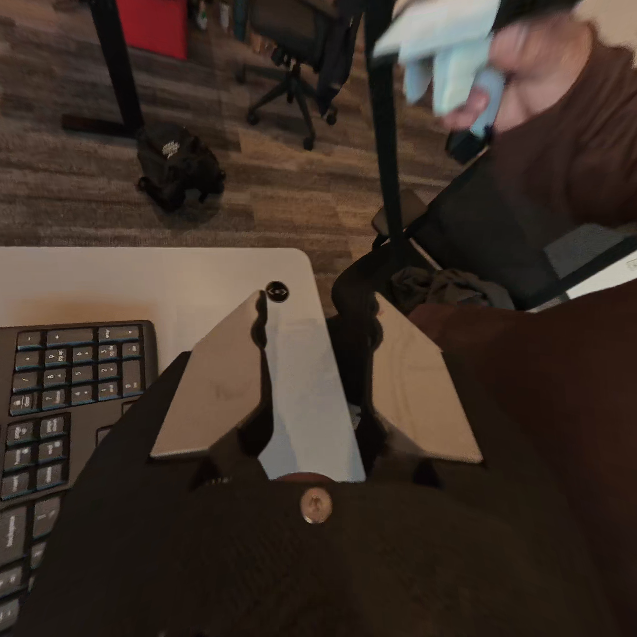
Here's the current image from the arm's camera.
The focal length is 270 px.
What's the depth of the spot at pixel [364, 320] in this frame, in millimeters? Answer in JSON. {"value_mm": 784}
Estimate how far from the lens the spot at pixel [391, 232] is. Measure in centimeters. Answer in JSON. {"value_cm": 23.7}
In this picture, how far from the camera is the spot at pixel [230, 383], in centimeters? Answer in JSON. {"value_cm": 8.0}
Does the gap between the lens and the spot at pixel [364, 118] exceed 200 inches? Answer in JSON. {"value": false}
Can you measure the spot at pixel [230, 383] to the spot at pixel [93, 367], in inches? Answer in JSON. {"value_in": 10.4}
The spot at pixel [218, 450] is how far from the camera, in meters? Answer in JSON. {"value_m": 0.063}
